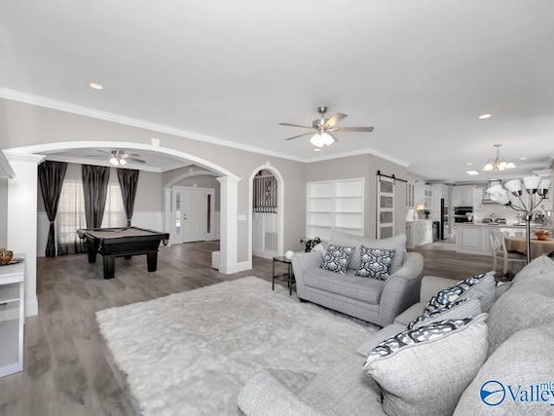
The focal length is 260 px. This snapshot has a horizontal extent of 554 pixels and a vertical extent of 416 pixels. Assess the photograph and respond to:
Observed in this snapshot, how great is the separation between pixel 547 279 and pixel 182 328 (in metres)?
3.02

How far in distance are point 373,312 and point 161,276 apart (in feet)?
12.8

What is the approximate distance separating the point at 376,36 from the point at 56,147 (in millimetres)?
3913

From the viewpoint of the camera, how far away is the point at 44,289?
402cm

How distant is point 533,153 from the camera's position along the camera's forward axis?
620 centimetres

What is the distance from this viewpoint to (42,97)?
317 centimetres

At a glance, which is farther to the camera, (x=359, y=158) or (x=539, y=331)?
(x=359, y=158)

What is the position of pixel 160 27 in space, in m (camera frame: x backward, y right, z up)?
(-2.00, -0.91, 1.40)

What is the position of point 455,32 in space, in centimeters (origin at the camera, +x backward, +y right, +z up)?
(-205, 137, 135)

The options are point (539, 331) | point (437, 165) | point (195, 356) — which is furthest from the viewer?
point (437, 165)

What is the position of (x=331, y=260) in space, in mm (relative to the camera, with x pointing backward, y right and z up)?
(-3609, 745, -722)

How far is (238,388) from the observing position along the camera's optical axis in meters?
1.94

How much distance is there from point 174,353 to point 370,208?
4.92 m

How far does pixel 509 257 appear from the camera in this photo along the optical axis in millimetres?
5069

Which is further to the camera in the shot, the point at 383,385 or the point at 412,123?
the point at 412,123

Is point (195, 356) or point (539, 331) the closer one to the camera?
point (539, 331)

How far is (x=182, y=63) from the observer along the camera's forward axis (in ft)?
8.14

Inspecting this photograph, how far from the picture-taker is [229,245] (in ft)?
17.3

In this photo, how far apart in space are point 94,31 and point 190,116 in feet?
5.97

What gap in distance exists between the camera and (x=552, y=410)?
0.60 metres

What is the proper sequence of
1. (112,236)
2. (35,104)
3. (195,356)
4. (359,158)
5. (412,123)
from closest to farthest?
(195,356), (35,104), (412,123), (112,236), (359,158)

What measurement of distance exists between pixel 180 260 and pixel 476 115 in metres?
6.41

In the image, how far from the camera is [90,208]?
739 centimetres
